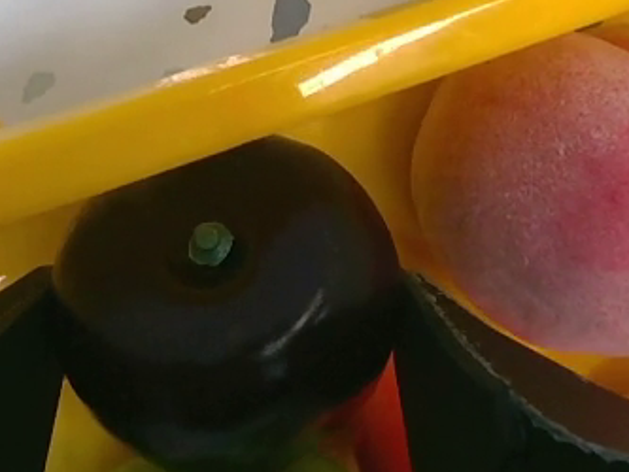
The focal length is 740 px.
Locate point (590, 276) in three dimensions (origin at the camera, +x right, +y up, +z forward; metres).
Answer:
(0.048, -0.007, 0.132)

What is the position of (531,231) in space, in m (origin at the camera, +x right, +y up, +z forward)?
(0.039, 0.001, 0.135)

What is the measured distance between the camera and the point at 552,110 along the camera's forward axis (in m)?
0.134

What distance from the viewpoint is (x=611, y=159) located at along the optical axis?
126mm

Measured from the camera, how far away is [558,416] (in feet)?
0.264

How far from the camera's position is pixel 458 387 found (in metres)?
0.102

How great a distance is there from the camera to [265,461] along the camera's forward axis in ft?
0.424

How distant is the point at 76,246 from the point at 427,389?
0.063m

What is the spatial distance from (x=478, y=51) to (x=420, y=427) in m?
0.062

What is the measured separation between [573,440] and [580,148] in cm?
7.1

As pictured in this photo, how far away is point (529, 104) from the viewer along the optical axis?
0.451ft

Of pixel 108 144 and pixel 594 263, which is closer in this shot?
pixel 108 144

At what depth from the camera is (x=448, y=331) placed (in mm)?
111

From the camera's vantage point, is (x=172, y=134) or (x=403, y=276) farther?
(x=403, y=276)

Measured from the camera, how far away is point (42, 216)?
0.540 ft

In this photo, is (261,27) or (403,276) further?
(261,27)

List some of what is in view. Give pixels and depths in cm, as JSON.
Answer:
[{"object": "pink peach", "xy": [607, 184], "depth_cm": 12.6}, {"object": "dark purple fruit", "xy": [221, 306], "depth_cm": 11.8}]

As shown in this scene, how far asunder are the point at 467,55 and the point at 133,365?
0.236 feet
